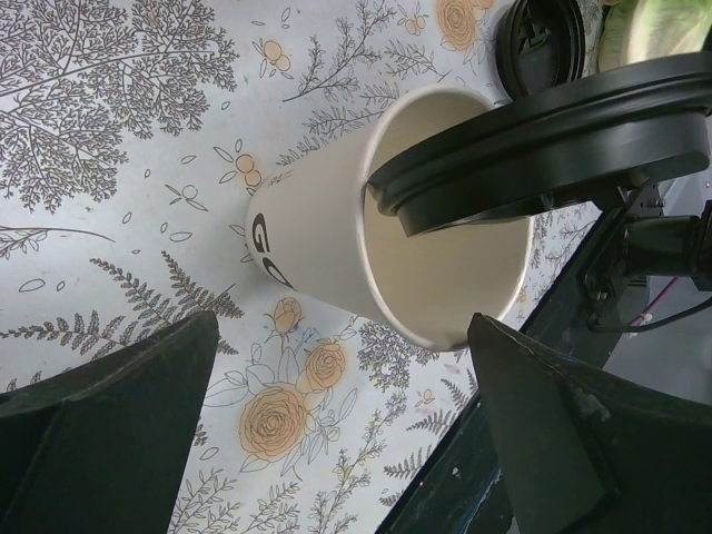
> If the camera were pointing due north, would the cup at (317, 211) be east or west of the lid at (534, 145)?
West.
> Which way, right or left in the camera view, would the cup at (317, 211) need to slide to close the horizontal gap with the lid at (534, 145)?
Right.
